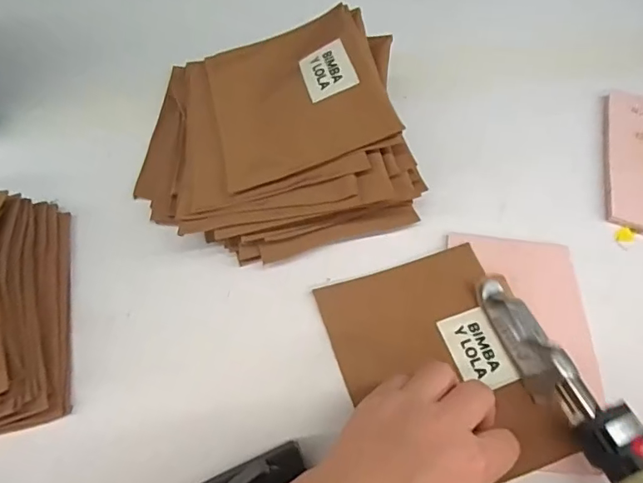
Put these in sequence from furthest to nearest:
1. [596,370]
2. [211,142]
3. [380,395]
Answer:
[211,142], [596,370], [380,395]

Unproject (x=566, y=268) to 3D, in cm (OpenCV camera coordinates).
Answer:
(20.4, 2.2, 41.3)

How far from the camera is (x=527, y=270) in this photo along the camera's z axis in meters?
0.409

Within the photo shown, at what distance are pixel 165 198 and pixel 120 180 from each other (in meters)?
0.066

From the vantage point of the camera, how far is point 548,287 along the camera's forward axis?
402mm

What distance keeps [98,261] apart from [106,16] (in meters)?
1.301

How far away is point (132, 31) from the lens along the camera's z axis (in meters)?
1.455

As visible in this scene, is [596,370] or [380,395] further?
[596,370]

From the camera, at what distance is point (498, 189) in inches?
18.32

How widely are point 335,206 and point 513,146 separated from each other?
0.229 meters

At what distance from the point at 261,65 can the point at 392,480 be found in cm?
34.7

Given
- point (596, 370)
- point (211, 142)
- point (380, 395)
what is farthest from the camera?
point (211, 142)

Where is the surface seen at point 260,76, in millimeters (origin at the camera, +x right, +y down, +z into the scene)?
(-53, -145, 436)

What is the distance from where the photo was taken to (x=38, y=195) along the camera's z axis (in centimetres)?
43.0

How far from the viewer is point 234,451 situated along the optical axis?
34.7 cm

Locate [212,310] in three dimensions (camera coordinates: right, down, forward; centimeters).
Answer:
(-8.5, 5.3, 39.1)

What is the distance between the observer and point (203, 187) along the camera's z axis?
1.287 feet

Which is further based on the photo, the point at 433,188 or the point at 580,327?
the point at 433,188

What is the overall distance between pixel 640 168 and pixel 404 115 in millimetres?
228

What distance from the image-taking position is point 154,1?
4.797 feet

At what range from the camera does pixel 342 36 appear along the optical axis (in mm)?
428

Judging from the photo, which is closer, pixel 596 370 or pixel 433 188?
pixel 596 370

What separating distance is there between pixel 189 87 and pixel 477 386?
14.21 inches
